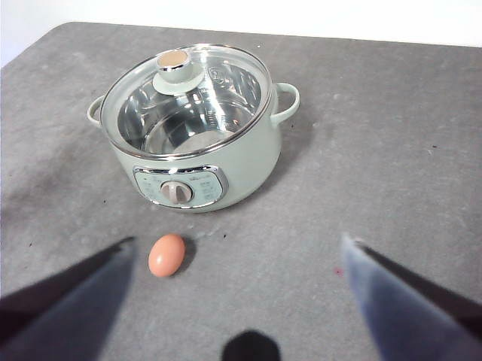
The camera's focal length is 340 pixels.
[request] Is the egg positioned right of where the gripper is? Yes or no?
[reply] no
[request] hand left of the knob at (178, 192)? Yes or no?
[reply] no
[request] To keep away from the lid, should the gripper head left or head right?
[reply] right
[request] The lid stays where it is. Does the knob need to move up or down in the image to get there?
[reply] up
